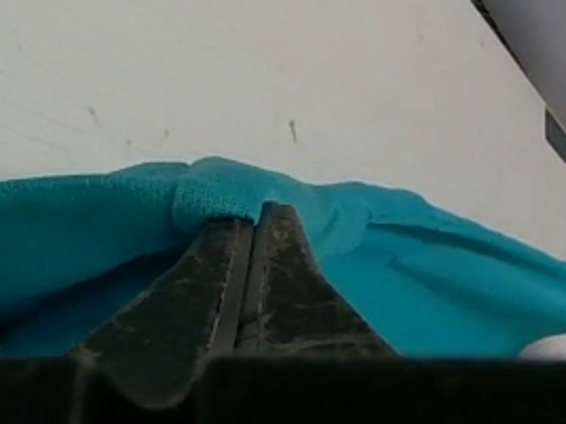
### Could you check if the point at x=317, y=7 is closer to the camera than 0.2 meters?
No.

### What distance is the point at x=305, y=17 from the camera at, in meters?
0.380 meters.

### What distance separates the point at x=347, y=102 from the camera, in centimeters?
41.7 centimeters.

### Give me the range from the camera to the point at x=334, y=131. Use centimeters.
40.5 centimeters.

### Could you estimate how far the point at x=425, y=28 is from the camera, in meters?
0.516 meters.

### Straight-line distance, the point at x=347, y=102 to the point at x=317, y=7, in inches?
2.1 inches.

